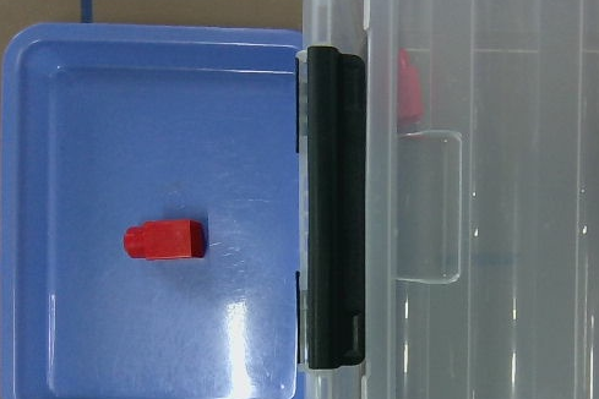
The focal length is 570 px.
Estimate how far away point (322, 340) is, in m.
0.314
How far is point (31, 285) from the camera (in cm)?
47.4
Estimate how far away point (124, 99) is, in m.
0.483
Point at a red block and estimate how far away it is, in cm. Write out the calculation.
Pixel: (164, 240)
Opposite edges: (124, 239), (203, 239)
Span in the image = 203 − 124 = 79 px
Real span ≈ 6.2 cm
Distance = focal length × real span / span in the image = 570 × 6.2 / 79 = 44.7 cm
